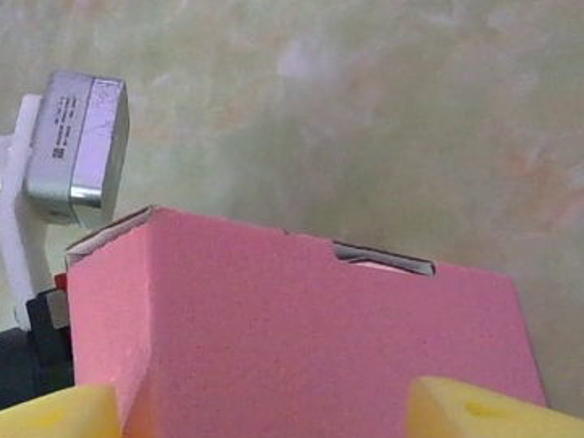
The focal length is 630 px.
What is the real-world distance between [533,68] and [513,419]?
14.1 centimetres

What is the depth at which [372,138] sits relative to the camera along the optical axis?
229mm

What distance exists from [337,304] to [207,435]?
4.1 cm

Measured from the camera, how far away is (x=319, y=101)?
249 millimetres

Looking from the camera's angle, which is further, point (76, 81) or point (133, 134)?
point (133, 134)

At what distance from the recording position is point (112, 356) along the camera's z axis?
104mm

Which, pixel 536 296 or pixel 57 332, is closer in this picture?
pixel 57 332

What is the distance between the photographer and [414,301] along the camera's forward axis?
145 mm

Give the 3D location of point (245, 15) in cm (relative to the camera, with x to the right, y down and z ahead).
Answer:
(-2.2, -9.4, 28.5)

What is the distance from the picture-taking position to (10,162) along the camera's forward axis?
0.174m

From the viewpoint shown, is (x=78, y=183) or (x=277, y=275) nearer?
(x=277, y=275)

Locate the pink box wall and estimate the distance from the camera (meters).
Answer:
(295, 372), 0.111 meters

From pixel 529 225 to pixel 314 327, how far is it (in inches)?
3.86

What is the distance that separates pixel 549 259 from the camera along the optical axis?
184 millimetres

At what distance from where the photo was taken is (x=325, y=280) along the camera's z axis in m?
0.126

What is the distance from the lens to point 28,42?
0.440 metres

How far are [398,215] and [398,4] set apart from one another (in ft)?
0.258

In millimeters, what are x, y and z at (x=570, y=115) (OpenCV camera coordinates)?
(80, -30, 185)
